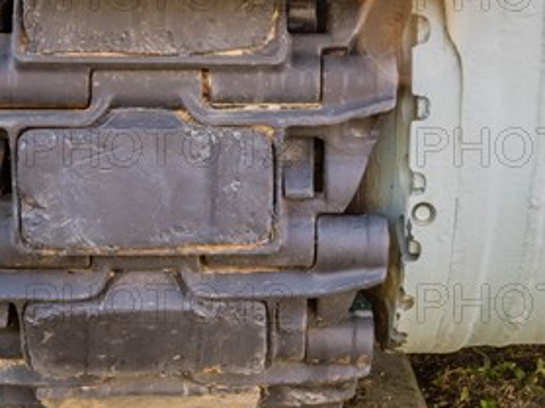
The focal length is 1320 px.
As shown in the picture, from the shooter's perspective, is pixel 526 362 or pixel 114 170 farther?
pixel 526 362

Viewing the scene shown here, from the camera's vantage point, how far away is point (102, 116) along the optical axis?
1.60 m

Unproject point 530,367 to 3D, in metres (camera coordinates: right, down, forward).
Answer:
(0.62, 0.39, 3.21)

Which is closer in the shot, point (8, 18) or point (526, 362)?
point (8, 18)

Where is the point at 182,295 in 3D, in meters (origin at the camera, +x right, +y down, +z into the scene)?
(-0.12, 0.12, 1.72)

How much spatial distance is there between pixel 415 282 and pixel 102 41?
1.77ft

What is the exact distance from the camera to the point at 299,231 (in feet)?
5.58

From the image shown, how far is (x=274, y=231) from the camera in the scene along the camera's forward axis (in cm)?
166

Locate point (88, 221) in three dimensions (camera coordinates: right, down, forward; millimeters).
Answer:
(-226, 22, 1622)

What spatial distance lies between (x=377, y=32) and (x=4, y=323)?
2.06ft

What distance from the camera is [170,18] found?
1589 mm

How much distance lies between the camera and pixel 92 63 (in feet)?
5.22

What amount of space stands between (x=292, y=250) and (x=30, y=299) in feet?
1.13

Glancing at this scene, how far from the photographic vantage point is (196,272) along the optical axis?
67.4 inches

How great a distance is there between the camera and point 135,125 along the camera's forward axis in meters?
1.60

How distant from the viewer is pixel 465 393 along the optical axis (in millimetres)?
3061

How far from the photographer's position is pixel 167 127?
1602mm

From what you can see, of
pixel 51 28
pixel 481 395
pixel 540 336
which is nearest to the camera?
pixel 51 28

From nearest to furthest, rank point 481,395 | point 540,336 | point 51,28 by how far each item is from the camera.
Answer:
point 51,28 < point 540,336 < point 481,395

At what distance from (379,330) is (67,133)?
0.64 meters

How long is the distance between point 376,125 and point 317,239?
17cm

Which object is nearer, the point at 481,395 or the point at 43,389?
the point at 43,389

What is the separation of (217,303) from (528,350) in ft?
5.62
